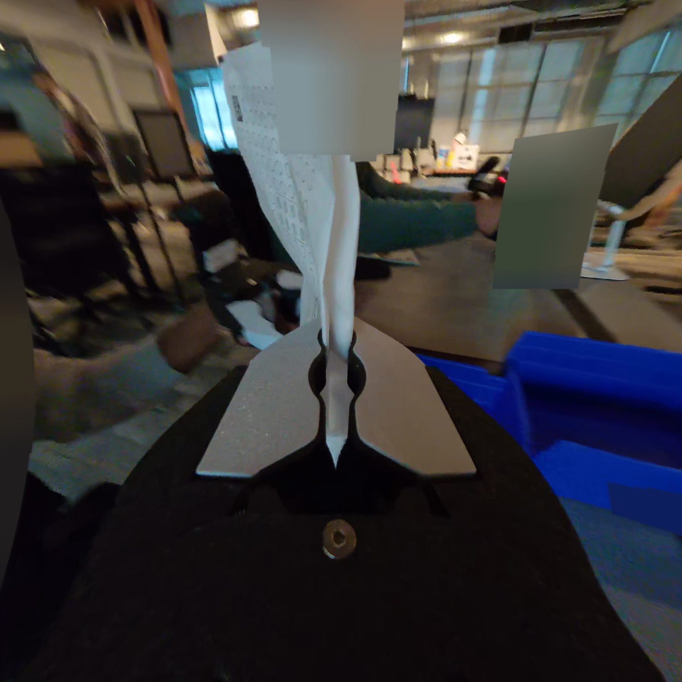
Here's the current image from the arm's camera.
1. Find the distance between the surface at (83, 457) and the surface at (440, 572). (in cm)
It comes to 160.3 centimeters.
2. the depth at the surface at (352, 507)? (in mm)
Roughly 325 millimeters.
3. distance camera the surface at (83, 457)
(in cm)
It's about 116.4 centimeters away.
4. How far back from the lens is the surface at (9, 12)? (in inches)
Somewhere near 138.1 inches.
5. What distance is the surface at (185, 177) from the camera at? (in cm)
Estimated at 162.1 centimeters.
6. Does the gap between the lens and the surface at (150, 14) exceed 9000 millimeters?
nope
